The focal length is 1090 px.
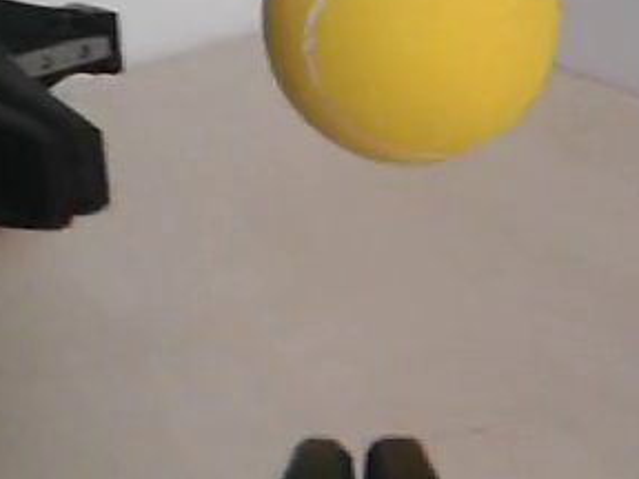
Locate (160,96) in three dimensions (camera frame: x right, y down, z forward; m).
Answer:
(-0.133, -0.120, 0.926)

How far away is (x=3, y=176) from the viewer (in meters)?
0.24

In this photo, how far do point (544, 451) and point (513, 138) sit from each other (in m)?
0.34

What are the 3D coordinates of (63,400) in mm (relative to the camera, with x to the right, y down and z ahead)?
(-124, 78, 541)

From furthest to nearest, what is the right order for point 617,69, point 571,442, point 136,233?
point 617,69 > point 136,233 > point 571,442

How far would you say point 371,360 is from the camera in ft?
1.76

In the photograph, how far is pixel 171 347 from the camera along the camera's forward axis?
57.2 cm

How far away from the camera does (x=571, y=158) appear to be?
718mm

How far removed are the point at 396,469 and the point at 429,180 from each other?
61.1cm

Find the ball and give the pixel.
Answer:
[411,16]

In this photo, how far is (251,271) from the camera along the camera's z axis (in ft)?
2.08

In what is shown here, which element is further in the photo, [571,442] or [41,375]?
[41,375]

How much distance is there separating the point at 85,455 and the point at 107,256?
0.641ft

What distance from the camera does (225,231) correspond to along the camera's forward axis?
2.245ft

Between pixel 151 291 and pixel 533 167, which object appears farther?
pixel 533 167

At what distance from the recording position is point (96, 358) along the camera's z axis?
0.57m

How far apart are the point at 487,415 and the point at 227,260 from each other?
219 millimetres

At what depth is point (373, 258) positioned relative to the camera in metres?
0.63
